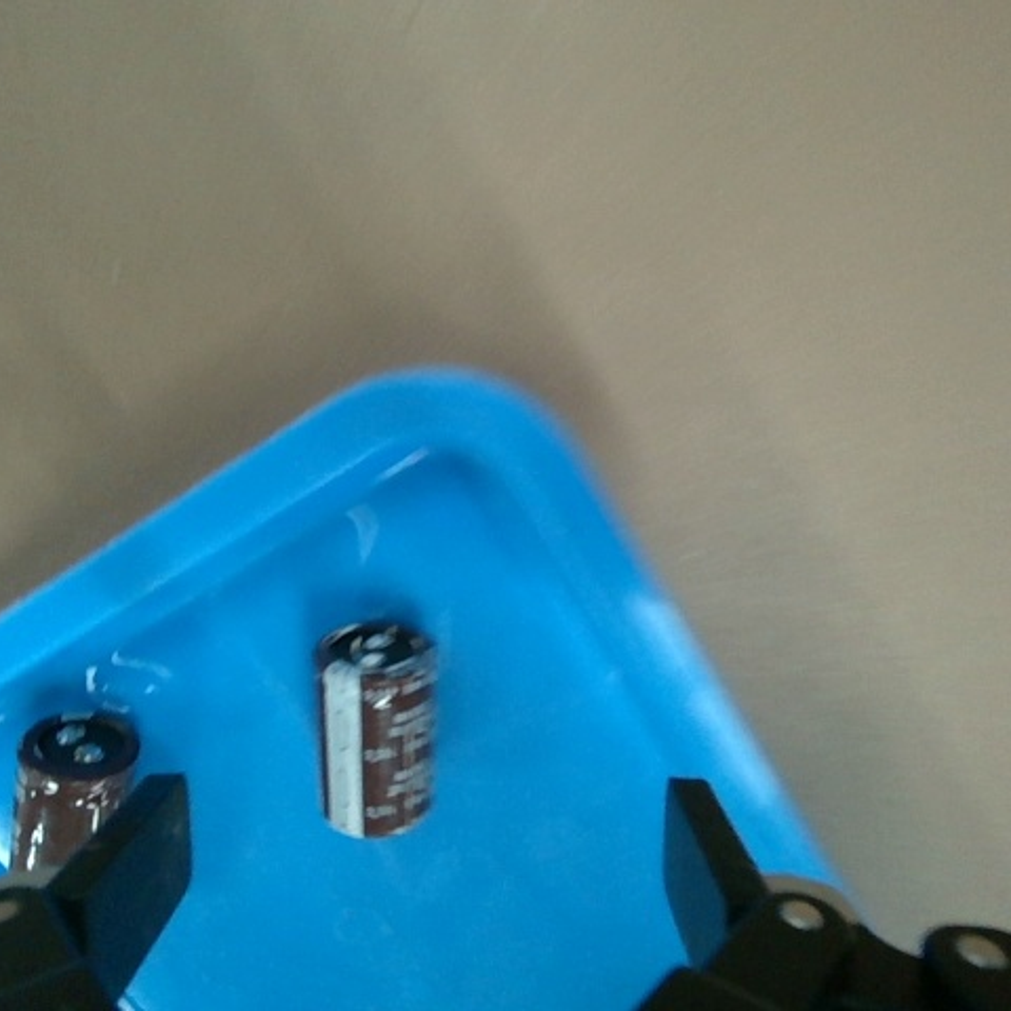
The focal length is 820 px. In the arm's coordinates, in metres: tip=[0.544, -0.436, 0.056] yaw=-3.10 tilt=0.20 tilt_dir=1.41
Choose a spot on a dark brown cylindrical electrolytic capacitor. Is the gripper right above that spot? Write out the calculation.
Dark brown cylindrical electrolytic capacitor: pixel (375, 668)
Spot straight below the gripper: (448, 683)
Error right in the image ≈ -0.018 m
Error up in the image ≈ 0.012 m
Image right, in the arm's axes = (cos(yaw), sin(yaw)) = (cos(-3.10), sin(-3.10)) = (-0.999, -0.042)
Image up, in the arm's axes = (-sin(yaw), cos(yaw)) = (0.042, -0.999)
Move = error right · image right + error up · image up = -0.018 · (-0.999, -0.042) + 0.012 · (0.042, -0.999) = (0.018, -0.011) m
Target = tip + move = (0.544, -0.436) + (0.018, -0.011) = (0.562, -0.447) m
Length of the move = √(0.018² + (-0.011)²) = 0.021 m
Lined up (within 0.02 m)? 0.021 ≥ 0.02, so no
